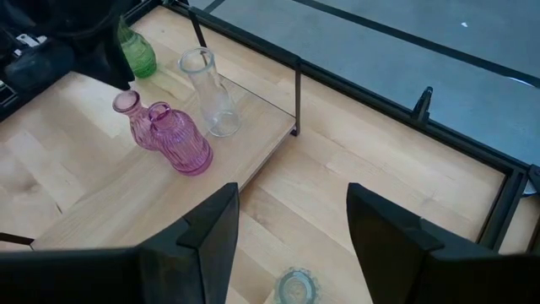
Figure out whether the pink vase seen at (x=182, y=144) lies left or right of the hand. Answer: left
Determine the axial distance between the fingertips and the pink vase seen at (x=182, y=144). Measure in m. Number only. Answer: 0.248
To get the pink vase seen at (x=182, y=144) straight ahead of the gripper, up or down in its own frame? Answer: down
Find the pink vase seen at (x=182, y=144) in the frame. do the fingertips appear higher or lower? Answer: lower
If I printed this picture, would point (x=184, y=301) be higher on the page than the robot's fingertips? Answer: no
